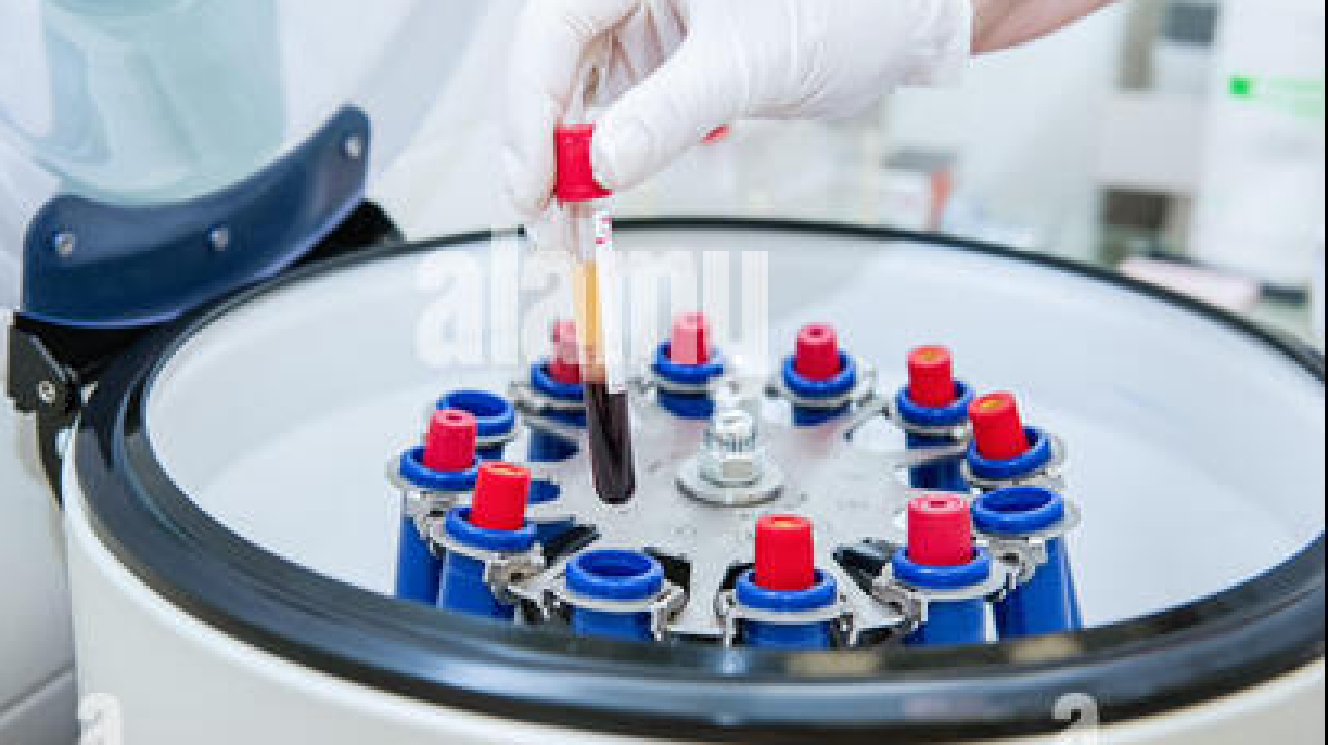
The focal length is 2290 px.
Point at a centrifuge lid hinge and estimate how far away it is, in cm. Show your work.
Location: (92, 349)
Edges: (11, 401), (385, 213)
Size in pixels = sqrt((385 - 11)**2 + (401 - 213)**2) = 419 px
Actual size ~ 12.6 cm
Distance = focal length * actual size / size in pixels = 2290 * 12.6 / 419 = 68.9 cm
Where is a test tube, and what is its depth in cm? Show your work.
Location: (597, 313)
Edges: (574, 125), (616, 502)
Size in pixels = sqrt((616 - 574)**2 + (502 - 125)**2) = 379 px
Actual size ~ 11.0 cm
Distance = focal length * actual size / size in pixels = 2290 * 11.0 / 379 = 66.5 cm
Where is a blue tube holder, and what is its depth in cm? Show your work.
Location: (411, 535)
Edges: (411, 600), (421, 447)
Size in pixels = sqrt((421 - 411)**2 + (600 - 447)**2) = 153 px
Actual size ~ 4.5 cm
Distance = focal length * actual size / size in pixels = 2290 * 4.5 / 153 = 67.4 cm
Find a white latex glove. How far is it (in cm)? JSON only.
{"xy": [720, 30], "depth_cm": 68.8}
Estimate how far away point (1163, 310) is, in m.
0.760
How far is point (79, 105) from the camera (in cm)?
67.8
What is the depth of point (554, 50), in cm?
67.3
